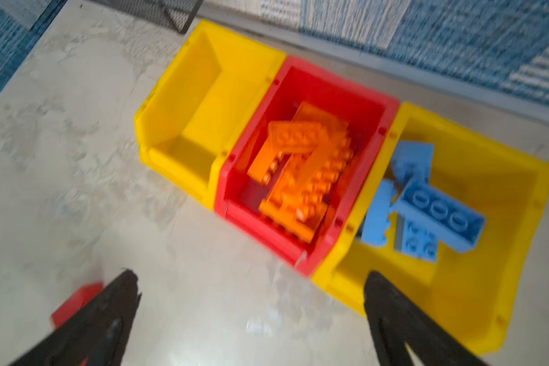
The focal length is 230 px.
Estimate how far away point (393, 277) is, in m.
0.244
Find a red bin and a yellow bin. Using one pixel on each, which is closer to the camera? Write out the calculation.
Red bin: at (303, 82), depth ≈ 25.9 cm
Yellow bin: at (194, 115), depth ≈ 33.6 cm
Compare the depths: 25.9 < 33.6
Closer: red bin
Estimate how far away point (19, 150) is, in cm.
38.1
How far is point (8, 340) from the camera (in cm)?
30.0
